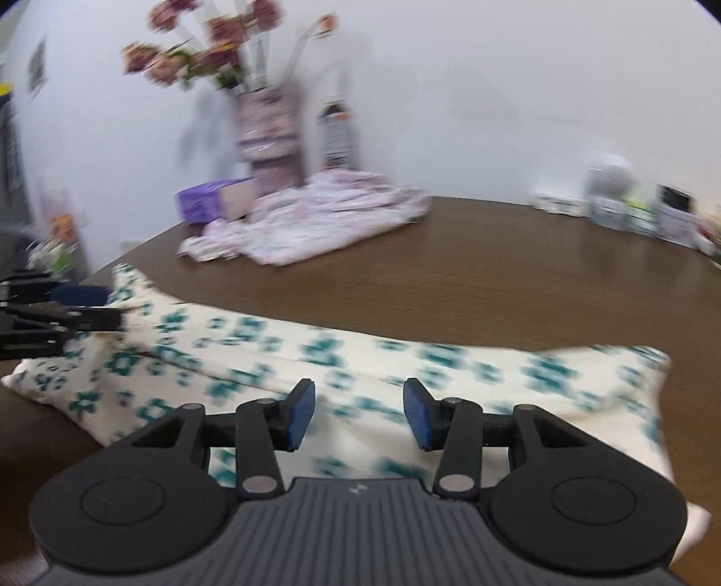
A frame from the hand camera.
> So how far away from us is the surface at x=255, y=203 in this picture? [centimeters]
59.6
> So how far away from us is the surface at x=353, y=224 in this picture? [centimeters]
44.1
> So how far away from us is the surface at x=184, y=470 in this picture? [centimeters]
5.5
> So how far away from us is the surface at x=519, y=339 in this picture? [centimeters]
25.0
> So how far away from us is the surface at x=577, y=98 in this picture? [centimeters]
42.6
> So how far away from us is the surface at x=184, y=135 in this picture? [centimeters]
77.3
